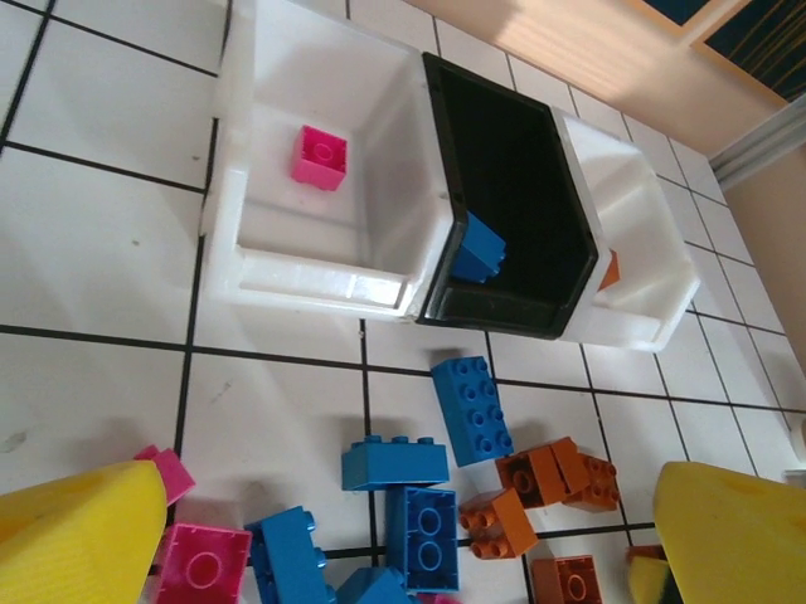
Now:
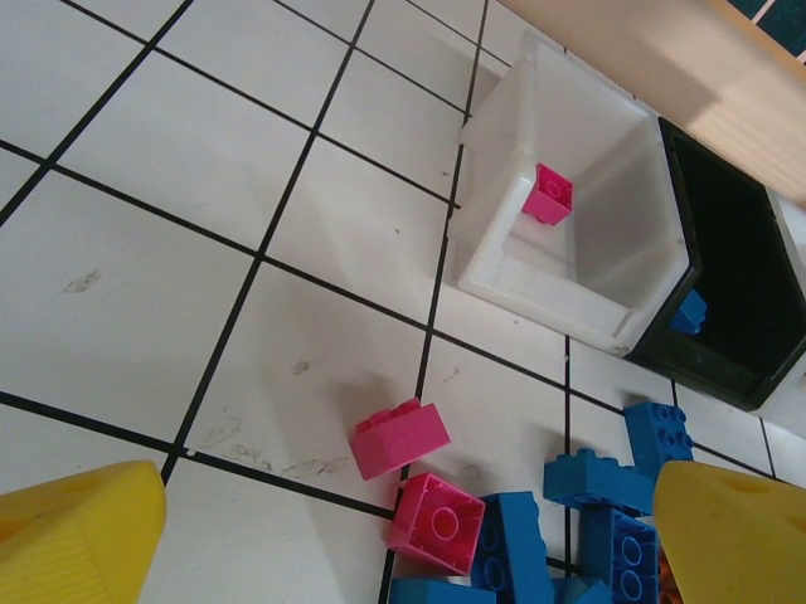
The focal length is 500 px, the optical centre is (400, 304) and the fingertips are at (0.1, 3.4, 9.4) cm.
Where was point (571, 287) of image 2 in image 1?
[336, 269]
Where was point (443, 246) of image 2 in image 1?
[200, 246]
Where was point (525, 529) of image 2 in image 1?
[295, 547]
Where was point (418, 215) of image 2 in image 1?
[164, 217]
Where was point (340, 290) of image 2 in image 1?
[63, 333]
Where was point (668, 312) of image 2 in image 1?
[444, 271]
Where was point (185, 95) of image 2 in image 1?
out of view
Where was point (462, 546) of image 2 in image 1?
[228, 586]
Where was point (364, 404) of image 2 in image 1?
[106, 456]
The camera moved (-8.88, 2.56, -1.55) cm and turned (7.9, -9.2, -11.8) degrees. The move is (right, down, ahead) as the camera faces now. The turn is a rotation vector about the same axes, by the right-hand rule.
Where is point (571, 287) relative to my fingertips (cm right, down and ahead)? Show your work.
In image 1: (336, 269)
Lens distortion: small
Corrected for the turn = (336, 269) rotated by (-7.9, 9.2, 11.8) degrees = (418, 334)
Parallax in x = 418 - 571 = -153 px
Pixels from centre = 418 - 400 = 18 px
Depth = (focal length * move right - pixels from centre * move ahead) / parallax = (500 * (-8.88) - 18 * (-1.55)) / (-153) = (-4440 - (-27.9)) / (-153) = -4412.1 / (-153) = 28.8 cm
Right of the camera = (x - centre x) * depth / focal length = (571 - 400) * 28.8 / 500 = 9.8 cm
Down from the camera = (y - centre y) * depth / focal length = (287 - 304) * 28.8 / 500 = -1.0 cm
Offset = (right, down, depth) - fingertips = (9.8, -1.0, 28.8) - (0.1, 3.4, 9.4) = (9.7, -4.4, 19.4) cm
Would closing now pinch that exact spot? no
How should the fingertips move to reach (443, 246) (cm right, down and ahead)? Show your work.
In image 1: (200, 246)
Lens distortion: small
Corrected for the turn = (200, 246) rotated by (-7.9, 9.2, 11.8) degrees = (297, 287)
Parallax in x = 297 - 443 = -146 px
Pixels from centre = 297 - 400 = -103 px
Depth = (focal length * move right - pixels from centre * move ahead) / parallax = (500 * (-8.88) - (-103) * (-1.55)) / (-146) = (-4440 - 159.65) / (-146) = -4599.65 / (-146) = 31.5 cm
Right of the camera = (x - centre x) * depth / focal length = (443 - 400) * 31.5 / 500 = 2.7 cm
Down from the camera = (y - centre y) * depth / focal length = (246 - 304) * 31.5 / 500 = -3.7 cm
Offset = (right, down, depth) - fingertips = (2.7, -3.7, 31.5) - (0.1, 3.4, 9.4) = (2.6, -7.1, 22.1) cm
Would closing now pinch that exact spot? no
